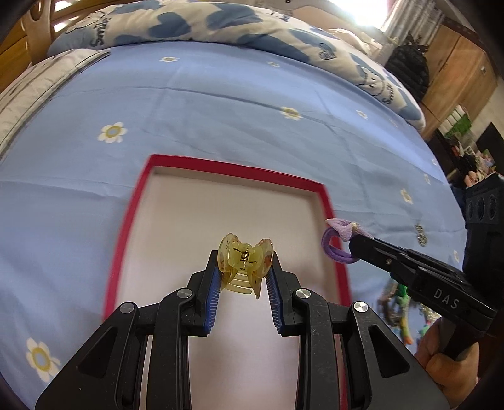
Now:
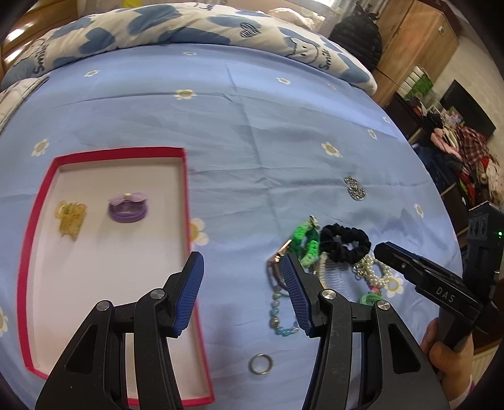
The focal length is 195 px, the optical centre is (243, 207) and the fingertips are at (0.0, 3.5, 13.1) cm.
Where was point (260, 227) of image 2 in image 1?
[373, 271]
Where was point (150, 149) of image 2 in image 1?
[284, 176]
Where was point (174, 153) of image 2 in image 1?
[312, 187]
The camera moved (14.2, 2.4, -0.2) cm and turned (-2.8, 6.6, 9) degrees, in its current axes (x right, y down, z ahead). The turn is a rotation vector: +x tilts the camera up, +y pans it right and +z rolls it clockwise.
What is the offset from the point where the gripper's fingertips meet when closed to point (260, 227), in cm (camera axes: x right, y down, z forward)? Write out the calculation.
In image 1: (373, 271)
Lens distortion: too large to triangulate
Depth ≈ 23.8 cm
Right of the camera = (x − centre x) × depth / focal length = (260 − 243) × 23.8 / 195 = 2.1 cm
Down from the camera = (y − centre y) × depth / focal length = (227 − 207) × 23.8 / 195 = 2.4 cm
From the fingertips = (right, down, depth) − fingertips = (2.1, 2.4, 23.8) − (0.0, 3.5, 13.1) = (2.1, -1.1, 10.7) cm
Between the fingers? no
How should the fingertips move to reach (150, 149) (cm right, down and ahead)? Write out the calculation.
In image 1: (284, 176)
Lens distortion: too large to triangulate
Depth ≈ 22.8 cm
Right of the camera ≈ -12.2 cm
Down from the camera ≈ -7.7 cm
From the fingertips = (right, down, depth) − fingertips = (-12.2, -7.7, 22.8) − (0.0, 3.5, 13.1) = (-12.2, -11.2, 9.7) cm
Between the fingers? no
